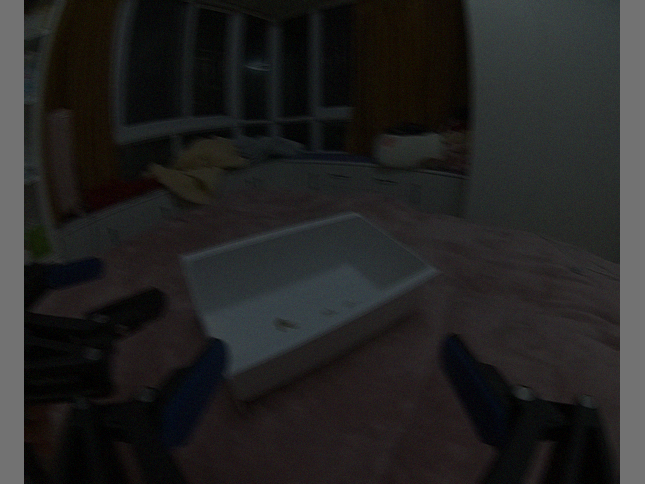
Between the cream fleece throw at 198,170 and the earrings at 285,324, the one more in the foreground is the earrings.
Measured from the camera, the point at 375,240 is 42 centimeters away.
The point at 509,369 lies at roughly 26 centimeters from the camera.
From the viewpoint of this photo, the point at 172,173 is 135 centimeters away.
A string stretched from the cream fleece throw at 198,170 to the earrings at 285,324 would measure 144 centimeters.
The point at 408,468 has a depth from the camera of 18 centimeters.
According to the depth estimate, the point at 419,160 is 152 centimeters from the camera.
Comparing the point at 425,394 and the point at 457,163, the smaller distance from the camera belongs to the point at 425,394.
